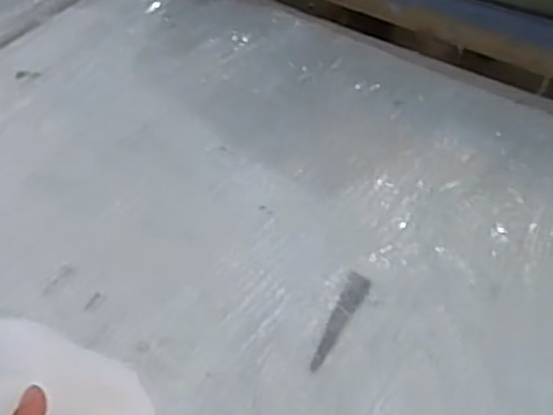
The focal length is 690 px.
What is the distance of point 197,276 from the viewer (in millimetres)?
999

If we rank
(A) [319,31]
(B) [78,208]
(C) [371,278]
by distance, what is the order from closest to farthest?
(C) [371,278], (B) [78,208], (A) [319,31]

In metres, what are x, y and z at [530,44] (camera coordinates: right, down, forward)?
(0.439, -0.282, 1.169)

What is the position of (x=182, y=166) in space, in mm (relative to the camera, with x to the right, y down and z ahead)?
(-155, -69, 1149)

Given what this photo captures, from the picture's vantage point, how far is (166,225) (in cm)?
106.4

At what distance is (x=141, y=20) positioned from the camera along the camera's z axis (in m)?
1.449

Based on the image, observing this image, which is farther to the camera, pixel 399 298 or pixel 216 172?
pixel 216 172

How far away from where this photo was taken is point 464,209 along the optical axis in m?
1.016

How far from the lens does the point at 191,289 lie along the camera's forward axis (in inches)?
38.82

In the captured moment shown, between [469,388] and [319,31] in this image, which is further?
[319,31]

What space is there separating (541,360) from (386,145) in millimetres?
426

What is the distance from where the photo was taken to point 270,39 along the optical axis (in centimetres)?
135.9

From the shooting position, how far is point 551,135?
1.122 meters

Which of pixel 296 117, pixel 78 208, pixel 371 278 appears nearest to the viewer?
pixel 371 278

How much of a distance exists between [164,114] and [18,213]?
11.99 inches

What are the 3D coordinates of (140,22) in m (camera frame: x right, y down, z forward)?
(-0.285, -0.388, 1.443)

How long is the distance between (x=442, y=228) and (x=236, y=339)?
332 millimetres

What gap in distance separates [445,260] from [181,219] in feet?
1.315

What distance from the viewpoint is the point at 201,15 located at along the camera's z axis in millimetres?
1442

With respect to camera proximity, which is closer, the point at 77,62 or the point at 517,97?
the point at 517,97

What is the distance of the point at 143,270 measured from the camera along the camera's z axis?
101.9cm

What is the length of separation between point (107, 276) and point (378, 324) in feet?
1.302

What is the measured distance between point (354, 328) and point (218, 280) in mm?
207
